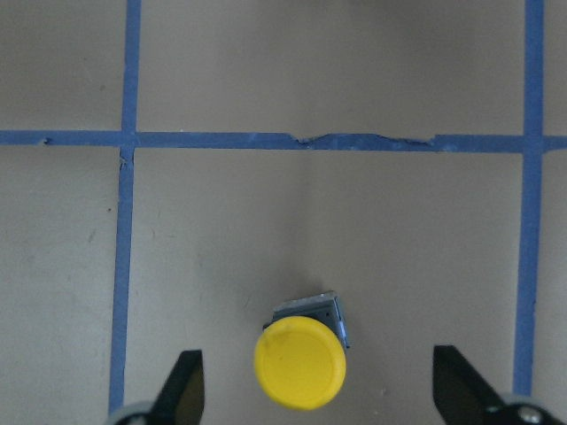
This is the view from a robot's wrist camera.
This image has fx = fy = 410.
| estimated depth of the point at 276,88 (mm) | 246 |
| farthest of the point at 536,334 and the point at 138,48 | point at 138,48 |
| the point at 219,289 observed depth (mm) | 252 |
